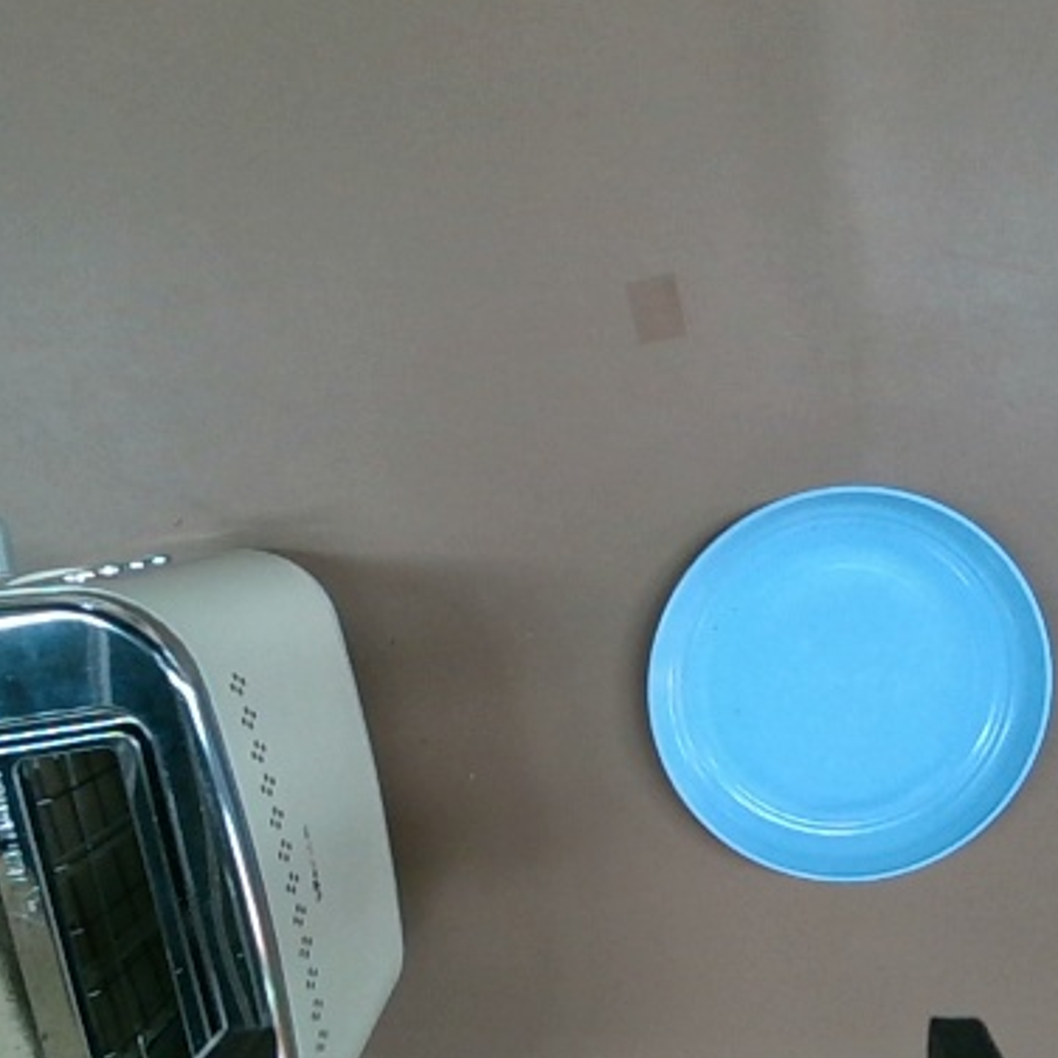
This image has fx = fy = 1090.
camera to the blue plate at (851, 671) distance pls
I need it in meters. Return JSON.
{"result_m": 0.548}

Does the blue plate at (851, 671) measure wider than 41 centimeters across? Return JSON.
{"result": false}

